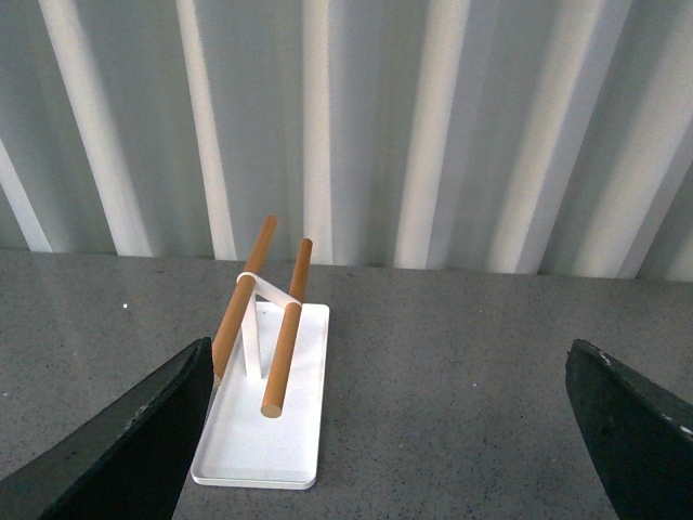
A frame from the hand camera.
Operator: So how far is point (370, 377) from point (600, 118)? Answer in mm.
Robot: 464 mm
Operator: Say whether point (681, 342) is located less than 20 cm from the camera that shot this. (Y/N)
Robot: N
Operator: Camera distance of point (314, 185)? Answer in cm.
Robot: 61.8 cm
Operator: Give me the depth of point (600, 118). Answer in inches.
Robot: 22.9 in
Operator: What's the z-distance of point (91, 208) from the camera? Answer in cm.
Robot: 67.0 cm
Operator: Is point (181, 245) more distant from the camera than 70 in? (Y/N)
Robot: N
